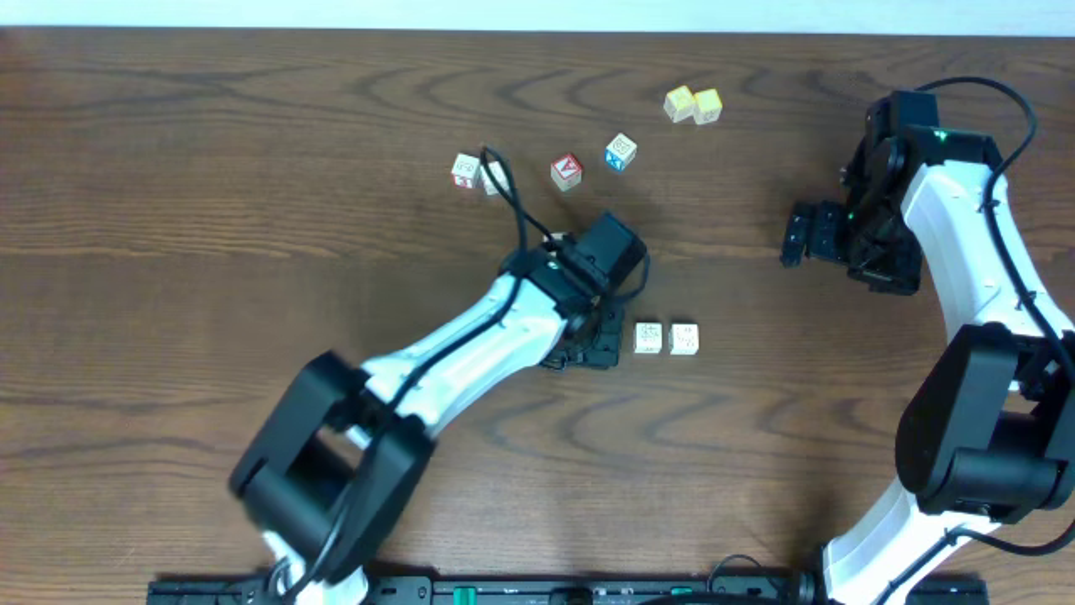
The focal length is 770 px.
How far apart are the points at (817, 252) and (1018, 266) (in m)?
0.267
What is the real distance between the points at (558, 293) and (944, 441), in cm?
28.4
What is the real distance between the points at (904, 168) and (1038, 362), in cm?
20.1
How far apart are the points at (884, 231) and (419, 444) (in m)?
0.490
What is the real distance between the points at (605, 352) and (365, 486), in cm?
37.7
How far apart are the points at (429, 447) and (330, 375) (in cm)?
7.4
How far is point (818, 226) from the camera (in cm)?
78.9
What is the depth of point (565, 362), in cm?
79.0
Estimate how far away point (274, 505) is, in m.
0.466
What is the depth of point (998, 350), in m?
0.461
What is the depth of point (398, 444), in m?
0.441
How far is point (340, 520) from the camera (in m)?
0.451
